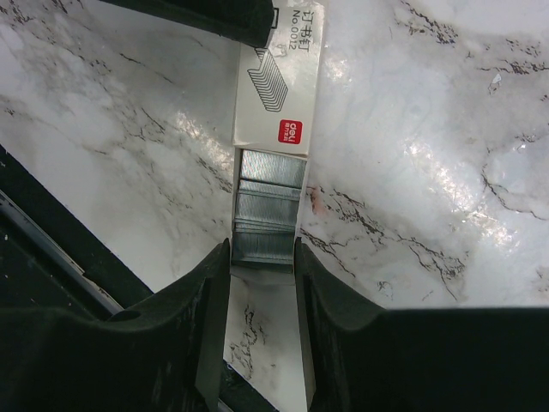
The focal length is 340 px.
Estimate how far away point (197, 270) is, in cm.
11.1
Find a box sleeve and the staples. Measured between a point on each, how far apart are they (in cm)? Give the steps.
Box sleeve: at (274, 86), depth ~ 12.4 cm
Staples: at (269, 184), depth ~ 14.0 cm
Gap across the image ~ 3.5 cm
Depth gap = 14.0 - 12.4 = 1.6 cm
Straight-line distance = sqrt(gap across the image**2 + depth gap**2) = sqrt(3.5**2 + 1.6**2) = 3.8 cm
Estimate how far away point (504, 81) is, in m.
0.128
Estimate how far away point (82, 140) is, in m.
0.155
